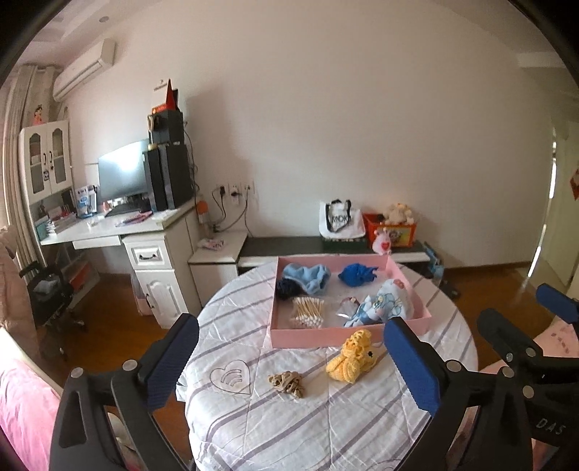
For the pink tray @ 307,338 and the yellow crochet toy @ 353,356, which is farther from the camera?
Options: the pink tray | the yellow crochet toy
the pink tray

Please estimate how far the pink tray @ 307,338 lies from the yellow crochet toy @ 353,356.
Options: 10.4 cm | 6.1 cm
10.4 cm

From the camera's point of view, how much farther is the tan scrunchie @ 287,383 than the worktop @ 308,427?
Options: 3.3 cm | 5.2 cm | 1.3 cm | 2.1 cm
5.2 cm

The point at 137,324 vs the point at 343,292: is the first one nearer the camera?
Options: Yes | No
No

